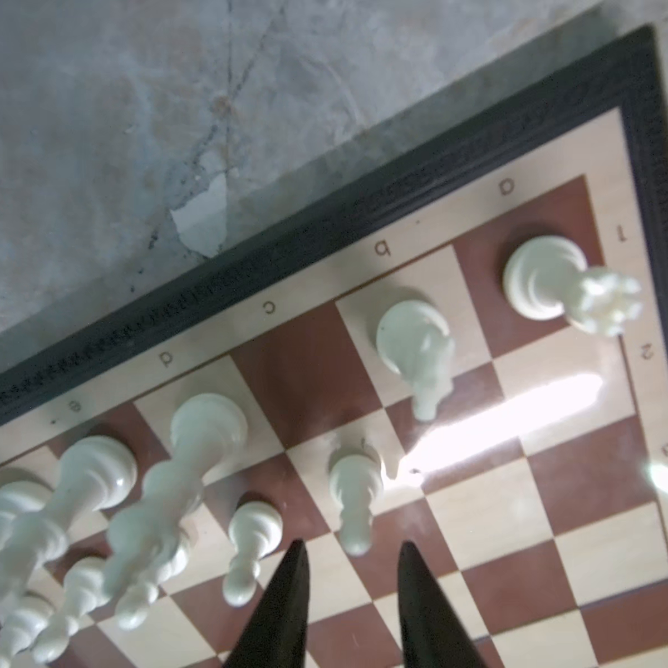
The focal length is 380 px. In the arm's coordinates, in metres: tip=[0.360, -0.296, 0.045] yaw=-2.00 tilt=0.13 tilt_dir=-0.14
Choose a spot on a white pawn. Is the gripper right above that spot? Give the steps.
White pawn: pixel (354, 497)
Spot straight below the gripper: (350, 502)
Offset right in the picture ≈ 0.001 m
Offset up in the picture ≈ 0.009 m
Picture right, in the arm's axes = (cos(yaw), sin(yaw)) = (cos(-2.00), sin(-2.00)) = (-0.416, -0.909)
Picture up, in the arm's axes = (-sin(yaw), cos(yaw)) = (0.909, -0.416)
Move = offset right × picture right + offset up × picture up = 0.001 × (-0.416, -0.909) + 0.009 × (0.909, -0.416) = (0.008, -0.005) m
Target = tip + move = (0.360, -0.296) + (0.008, -0.005) = (0.368, -0.301) m
Length of the move = √(0.008² + (-0.005)²) = 0.009 m
Lined up (within 0.02 m)? 0.009 < 0.02, so yes
